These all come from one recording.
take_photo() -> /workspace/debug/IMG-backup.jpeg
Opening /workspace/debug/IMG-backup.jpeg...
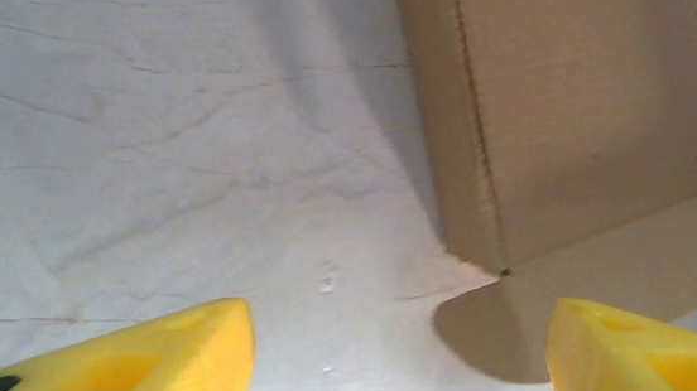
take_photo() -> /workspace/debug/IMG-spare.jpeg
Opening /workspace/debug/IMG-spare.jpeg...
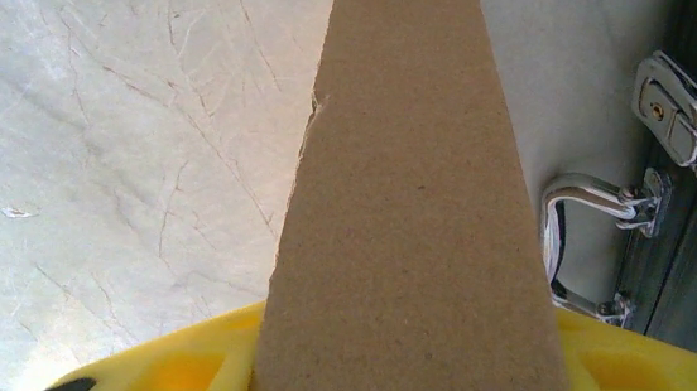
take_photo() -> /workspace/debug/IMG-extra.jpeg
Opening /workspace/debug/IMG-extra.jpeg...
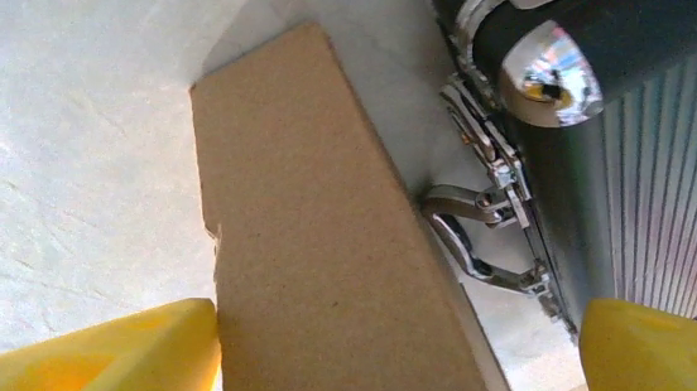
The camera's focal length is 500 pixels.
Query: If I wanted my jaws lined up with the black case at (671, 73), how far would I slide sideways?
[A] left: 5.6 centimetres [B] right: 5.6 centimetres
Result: [B]
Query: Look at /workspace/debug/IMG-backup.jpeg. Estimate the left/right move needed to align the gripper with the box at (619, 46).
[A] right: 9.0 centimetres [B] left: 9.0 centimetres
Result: [A]
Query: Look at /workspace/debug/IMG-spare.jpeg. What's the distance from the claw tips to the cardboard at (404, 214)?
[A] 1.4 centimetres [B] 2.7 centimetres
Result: [B]
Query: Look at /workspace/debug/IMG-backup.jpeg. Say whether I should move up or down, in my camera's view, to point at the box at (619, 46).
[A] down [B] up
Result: [B]
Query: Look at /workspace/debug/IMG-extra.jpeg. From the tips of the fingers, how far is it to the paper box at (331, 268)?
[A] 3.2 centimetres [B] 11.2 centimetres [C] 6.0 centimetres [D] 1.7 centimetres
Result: [D]
